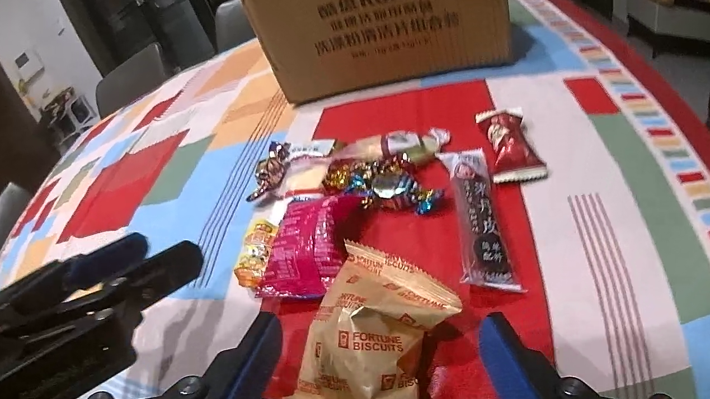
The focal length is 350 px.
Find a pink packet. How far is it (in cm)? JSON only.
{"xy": [308, 255], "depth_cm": 17.2}
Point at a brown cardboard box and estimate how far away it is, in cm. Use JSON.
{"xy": [408, 0], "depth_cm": 24.7}
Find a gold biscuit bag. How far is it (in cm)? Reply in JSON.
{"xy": [358, 385], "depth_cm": 11.7}
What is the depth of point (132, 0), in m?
1.171
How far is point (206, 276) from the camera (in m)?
0.219
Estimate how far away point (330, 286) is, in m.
0.153
